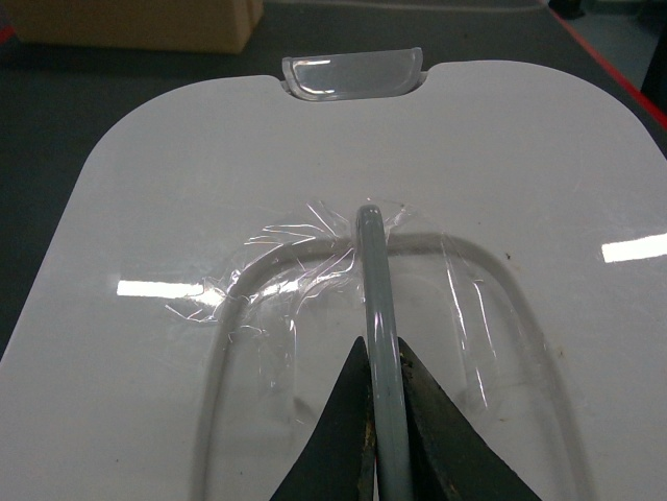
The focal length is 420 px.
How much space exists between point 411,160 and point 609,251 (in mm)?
75

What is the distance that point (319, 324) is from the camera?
128mm

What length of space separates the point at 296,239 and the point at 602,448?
0.347ft

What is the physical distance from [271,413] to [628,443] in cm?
9.8

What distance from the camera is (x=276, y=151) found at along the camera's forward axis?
0.166 m

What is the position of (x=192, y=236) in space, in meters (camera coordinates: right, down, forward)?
(-0.052, -0.008, 0.145)

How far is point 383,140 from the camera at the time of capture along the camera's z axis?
0.167 metres

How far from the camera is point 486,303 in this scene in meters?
0.130

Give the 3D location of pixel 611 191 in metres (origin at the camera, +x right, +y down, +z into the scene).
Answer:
(0.098, -0.025, 0.153)

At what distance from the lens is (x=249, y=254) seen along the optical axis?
0.464ft

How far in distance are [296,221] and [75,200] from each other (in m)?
0.082

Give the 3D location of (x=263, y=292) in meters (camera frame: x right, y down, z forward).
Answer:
(-0.026, 0.010, 0.137)

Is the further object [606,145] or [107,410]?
[606,145]

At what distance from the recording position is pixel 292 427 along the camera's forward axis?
112mm

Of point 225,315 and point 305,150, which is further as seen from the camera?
point 305,150

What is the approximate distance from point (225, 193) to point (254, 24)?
2.987 feet

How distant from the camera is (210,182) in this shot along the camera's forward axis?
159mm

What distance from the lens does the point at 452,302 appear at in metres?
0.130

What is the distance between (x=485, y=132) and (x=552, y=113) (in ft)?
0.110

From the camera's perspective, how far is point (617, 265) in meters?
0.135
